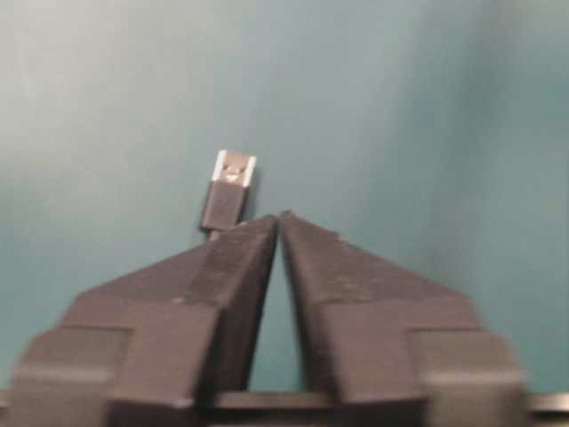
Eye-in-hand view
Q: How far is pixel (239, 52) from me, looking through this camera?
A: 23.5cm
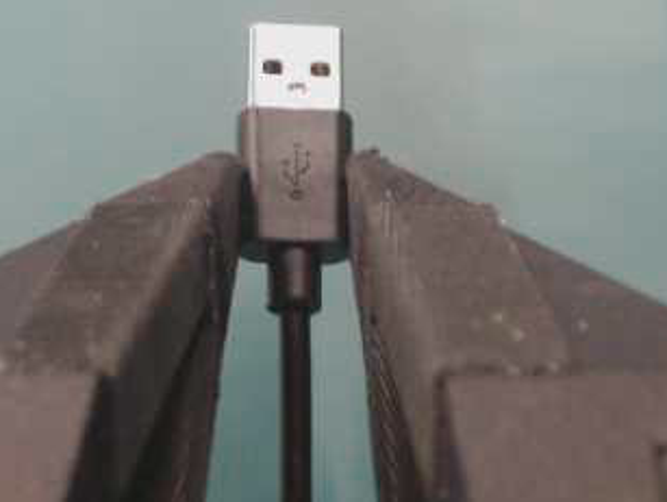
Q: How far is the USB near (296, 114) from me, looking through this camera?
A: 16.7cm
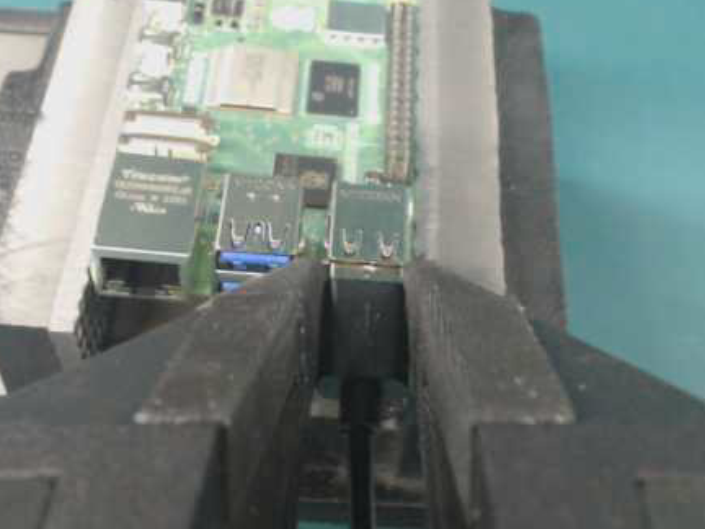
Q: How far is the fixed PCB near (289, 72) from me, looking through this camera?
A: 21.6cm
